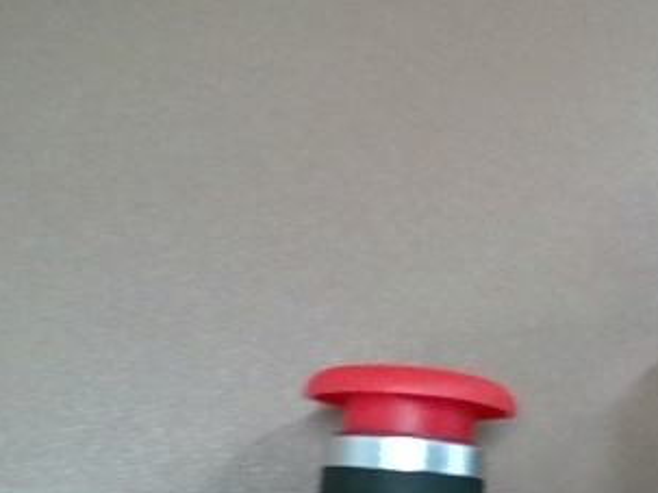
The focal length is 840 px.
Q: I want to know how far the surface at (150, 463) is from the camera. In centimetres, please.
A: Around 16.1 cm.
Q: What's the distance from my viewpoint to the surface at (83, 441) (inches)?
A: Approximately 6.4 in.
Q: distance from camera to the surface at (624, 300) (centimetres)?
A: Looks like 18.1 cm.
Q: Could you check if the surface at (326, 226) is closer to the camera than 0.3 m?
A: Yes.
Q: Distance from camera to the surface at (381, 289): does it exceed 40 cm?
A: No.
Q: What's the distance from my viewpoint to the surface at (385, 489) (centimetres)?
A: Close to 13.9 cm.
